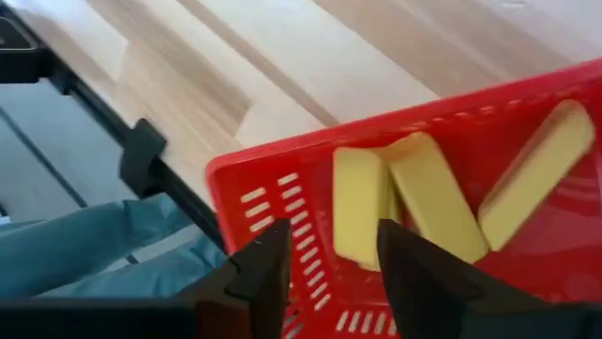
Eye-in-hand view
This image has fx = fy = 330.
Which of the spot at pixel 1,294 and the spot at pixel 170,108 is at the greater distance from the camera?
spot at pixel 1,294
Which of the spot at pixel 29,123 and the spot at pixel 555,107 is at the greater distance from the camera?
spot at pixel 29,123
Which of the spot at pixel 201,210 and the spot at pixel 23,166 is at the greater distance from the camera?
spot at pixel 23,166
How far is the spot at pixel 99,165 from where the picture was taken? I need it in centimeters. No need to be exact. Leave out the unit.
155
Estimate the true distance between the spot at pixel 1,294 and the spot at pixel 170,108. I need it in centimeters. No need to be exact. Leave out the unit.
61
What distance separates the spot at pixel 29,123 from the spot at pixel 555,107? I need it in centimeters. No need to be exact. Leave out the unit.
226
